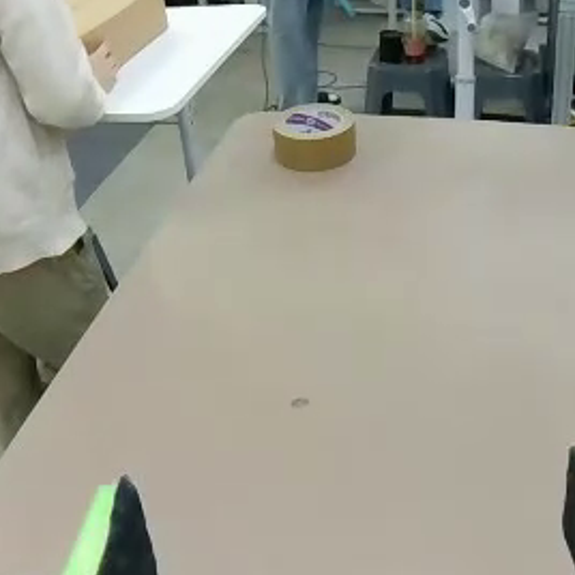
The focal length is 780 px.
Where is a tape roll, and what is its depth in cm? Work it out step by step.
Position in the image: (314, 136)
Edges: (275, 138), (355, 138)
Apparent span = 355 - 275 = 80 px
Actual span ≈ 10.4 cm
Depth = focal length × actual span / apparent span = 780 × 10.4 / 80 = 101.4 cm
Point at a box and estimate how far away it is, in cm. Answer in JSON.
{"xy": [123, 18], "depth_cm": 141.0}
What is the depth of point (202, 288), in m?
0.82
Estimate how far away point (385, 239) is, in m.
0.87
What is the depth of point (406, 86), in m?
2.59
